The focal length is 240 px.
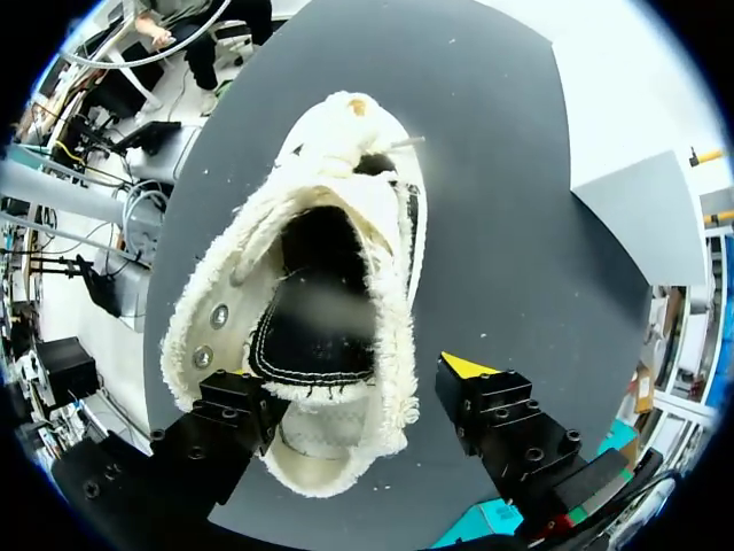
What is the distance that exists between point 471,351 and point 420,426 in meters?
0.074

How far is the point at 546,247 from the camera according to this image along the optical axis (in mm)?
173

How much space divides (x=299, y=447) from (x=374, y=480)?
0.270ft

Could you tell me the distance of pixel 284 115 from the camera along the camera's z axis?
6.35 inches

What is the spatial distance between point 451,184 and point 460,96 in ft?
0.327

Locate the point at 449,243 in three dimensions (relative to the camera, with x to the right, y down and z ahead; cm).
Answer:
(5.7, -2.1, 16.7)

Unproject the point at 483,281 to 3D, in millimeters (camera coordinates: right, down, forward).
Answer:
(86, 7, 169)

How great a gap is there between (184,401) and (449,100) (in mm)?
272

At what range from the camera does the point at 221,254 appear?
0.233 ft

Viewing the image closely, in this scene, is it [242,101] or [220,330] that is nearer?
[220,330]

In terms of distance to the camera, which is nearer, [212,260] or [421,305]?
[212,260]

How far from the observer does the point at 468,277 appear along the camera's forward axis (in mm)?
168

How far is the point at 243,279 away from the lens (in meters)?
0.088

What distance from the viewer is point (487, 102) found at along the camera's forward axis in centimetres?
17.3

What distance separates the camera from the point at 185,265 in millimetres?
154

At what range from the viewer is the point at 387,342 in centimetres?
7.1

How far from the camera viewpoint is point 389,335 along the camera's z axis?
71 millimetres

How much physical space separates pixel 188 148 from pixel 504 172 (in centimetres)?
91.1

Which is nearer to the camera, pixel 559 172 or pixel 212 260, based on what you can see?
pixel 212 260

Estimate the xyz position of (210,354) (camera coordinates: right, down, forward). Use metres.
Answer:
(-0.063, 0.032, 0.078)

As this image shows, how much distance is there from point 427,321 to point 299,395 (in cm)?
10.8
